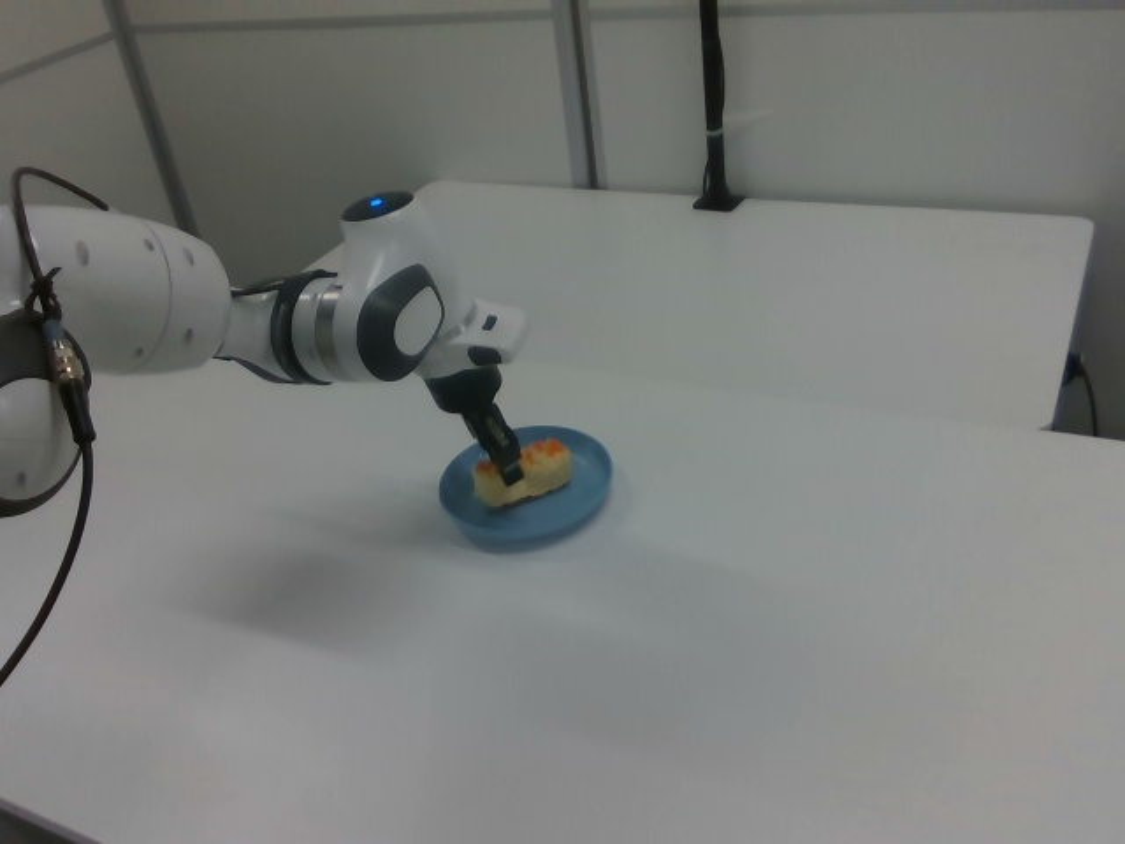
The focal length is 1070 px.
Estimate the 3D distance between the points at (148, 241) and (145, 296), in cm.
4.0
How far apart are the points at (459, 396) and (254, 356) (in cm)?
21.0
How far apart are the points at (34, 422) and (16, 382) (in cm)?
2.3
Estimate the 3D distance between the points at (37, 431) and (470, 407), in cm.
53.6
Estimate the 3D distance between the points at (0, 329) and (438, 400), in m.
0.53
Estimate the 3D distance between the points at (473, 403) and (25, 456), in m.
0.54
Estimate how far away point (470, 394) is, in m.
1.07
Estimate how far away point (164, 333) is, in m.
0.72
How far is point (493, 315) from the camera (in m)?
1.04
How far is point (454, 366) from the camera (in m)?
1.04
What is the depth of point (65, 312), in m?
0.65
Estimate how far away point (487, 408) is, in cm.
108.9
